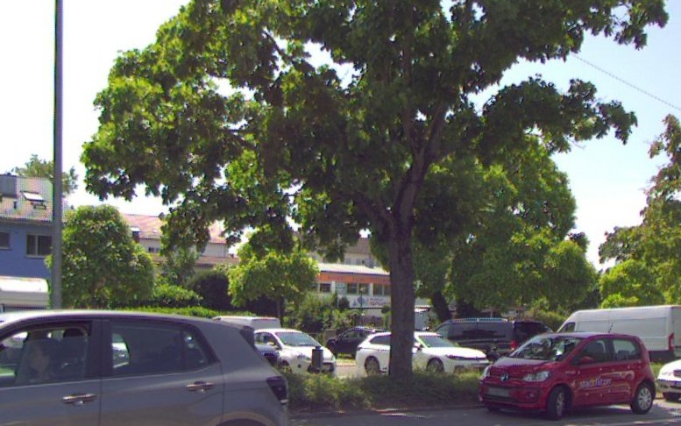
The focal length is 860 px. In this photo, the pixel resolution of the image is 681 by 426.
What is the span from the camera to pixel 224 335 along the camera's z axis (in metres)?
7.55

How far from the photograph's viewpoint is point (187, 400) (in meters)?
5.77

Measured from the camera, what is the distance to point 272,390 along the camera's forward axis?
6.33 meters

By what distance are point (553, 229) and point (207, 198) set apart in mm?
39334

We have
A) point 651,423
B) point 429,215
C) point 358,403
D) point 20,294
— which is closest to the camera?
point 651,423

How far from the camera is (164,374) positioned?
582 centimetres

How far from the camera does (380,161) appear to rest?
14.8 metres

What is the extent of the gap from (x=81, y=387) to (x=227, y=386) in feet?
3.65

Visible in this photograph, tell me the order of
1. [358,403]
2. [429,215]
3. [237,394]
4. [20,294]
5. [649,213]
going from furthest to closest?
[20,294], [649,213], [429,215], [358,403], [237,394]

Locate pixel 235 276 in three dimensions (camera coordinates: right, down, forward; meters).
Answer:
(-5.31, 3.08, 43.08)

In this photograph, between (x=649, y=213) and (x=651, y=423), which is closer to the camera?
(x=651, y=423)

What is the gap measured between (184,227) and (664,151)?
42.5 feet

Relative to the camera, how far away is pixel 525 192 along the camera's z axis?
52.7 meters

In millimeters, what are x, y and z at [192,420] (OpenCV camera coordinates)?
(-1024, 1366, 5784)

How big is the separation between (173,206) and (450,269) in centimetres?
3008

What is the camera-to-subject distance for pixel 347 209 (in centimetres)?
1808

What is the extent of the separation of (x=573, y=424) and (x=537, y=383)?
165 centimetres

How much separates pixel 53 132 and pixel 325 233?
6.97 meters

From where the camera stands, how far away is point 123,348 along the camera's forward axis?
23.5 feet

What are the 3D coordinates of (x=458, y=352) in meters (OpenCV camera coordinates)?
(3.59, 4.08, 26.13)

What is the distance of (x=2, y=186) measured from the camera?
169 ft

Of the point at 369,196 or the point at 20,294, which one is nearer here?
the point at 369,196

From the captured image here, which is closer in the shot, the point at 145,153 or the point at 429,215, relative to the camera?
the point at 145,153
